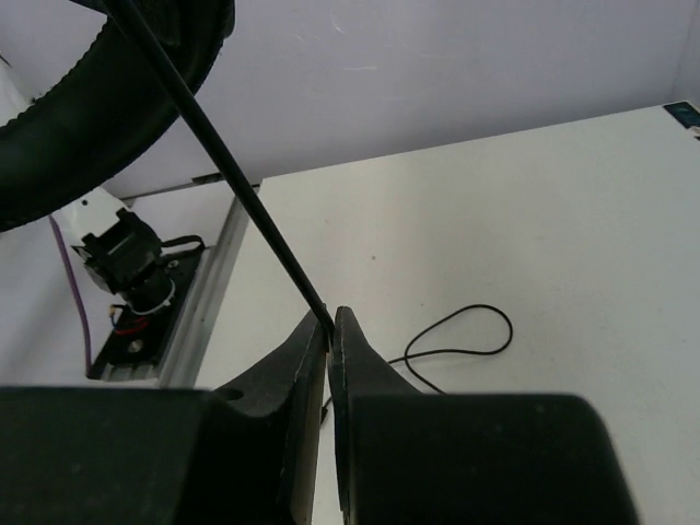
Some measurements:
How far do you reckon the spot at (608, 27) is from the spot at (34, 267)? (Unit: cm) Leave out the unit.
101.0
the depth at the spot at (608, 27)? (Unit: cm) Leave out the unit.
61.1
How far into the scene is the spot at (527, 233), counting from the camera? (Unit: cm) Leave out the unit.
53.2
How far away from the viewer does the spot at (305, 228) sit? (Unit: cm) Leave out the unit.
64.9
